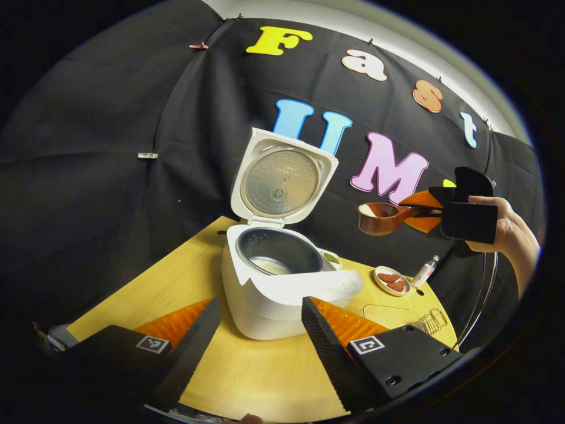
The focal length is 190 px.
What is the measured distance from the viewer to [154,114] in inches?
22.72

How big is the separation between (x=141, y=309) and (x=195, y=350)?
0.319 m

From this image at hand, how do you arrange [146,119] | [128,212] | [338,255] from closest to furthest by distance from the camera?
[146,119], [128,212], [338,255]

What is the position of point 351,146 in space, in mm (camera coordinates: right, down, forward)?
(300, -312, 725)

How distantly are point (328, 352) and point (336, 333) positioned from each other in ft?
0.050

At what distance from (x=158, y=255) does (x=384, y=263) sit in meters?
1.208

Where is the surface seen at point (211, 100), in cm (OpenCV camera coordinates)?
(-29.6, -56.9, 66.0)

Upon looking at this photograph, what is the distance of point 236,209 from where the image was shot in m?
0.445

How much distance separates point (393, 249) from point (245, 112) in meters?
1.034

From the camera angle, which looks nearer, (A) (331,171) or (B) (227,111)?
(A) (331,171)

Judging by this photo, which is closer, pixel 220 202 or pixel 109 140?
pixel 109 140

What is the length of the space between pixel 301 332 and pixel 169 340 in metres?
0.329

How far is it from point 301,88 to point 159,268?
3.022 feet

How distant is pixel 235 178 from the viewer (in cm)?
40.1

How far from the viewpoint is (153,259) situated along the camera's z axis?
2.656 ft

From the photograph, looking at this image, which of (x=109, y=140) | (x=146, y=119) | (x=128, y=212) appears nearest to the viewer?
(x=109, y=140)

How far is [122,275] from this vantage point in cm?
65.4

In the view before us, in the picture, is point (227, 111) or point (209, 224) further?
point (209, 224)

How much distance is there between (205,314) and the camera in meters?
0.107

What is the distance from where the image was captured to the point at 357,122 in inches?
26.97

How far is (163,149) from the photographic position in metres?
0.699

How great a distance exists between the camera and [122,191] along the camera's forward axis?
0.581 metres

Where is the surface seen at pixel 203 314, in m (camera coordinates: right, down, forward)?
(-0.053, 0.082, 0.105)
